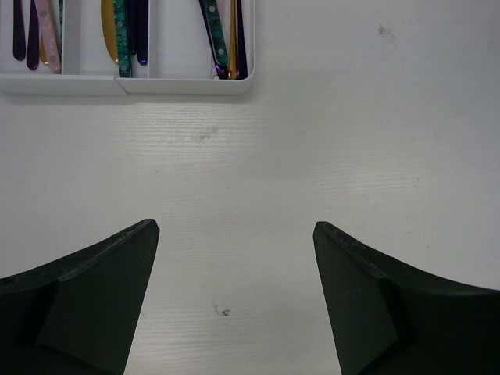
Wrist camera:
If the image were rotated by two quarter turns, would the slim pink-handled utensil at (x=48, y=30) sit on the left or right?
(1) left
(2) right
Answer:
2
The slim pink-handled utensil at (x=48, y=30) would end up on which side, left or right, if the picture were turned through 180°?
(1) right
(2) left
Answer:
1
